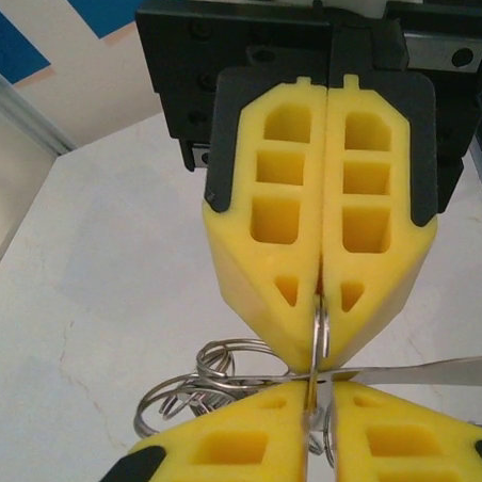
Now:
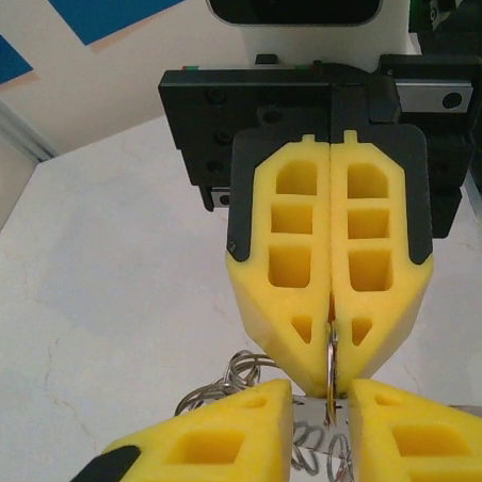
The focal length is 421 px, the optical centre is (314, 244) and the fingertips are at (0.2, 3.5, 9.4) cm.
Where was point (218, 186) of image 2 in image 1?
[200, 142]
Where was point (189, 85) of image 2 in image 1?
[171, 14]
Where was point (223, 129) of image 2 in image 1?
[208, 72]
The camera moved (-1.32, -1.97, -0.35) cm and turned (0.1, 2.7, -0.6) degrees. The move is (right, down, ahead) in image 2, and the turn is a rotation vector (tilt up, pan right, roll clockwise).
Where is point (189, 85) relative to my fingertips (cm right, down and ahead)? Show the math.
In image 1: (171, 14)
Lens distortion: small
With the camera's turn undone = (171, 14) rotated by (-0.1, -2.7, 0.6) degrees = (151, 9)
Disparity in y = 9 − 85 = -76 px
Pixels from centre = 9 − 244 = -235 px
Depth = (focal length × move down − pixels from centre × move ahead) ÷ disparity = (421 × (-1.97) − (-235) × (-0.35)) ÷ (-76) = (-829.37 − 82.25) ÷ (-76) = -911.62 ÷ (-76) = 12.0 cm
Right of the camera = (x − centre x) × depth ÷ focal length = (189 − 314) × 12.0 ÷ 421 = -3.6 cm
Down from the camera = (y − centre y) × depth ÷ focal length = (85 − 244) × 12.0 ÷ 421 = -4.5 cm
Offset = (right, down, depth) − fingertips = (-3.6, -4.5, 12.0) − (0.2, 3.5, 9.4) = (-3.8, -8.0, 2.6) cm
If I closed now, would that point be between the fingertips? no
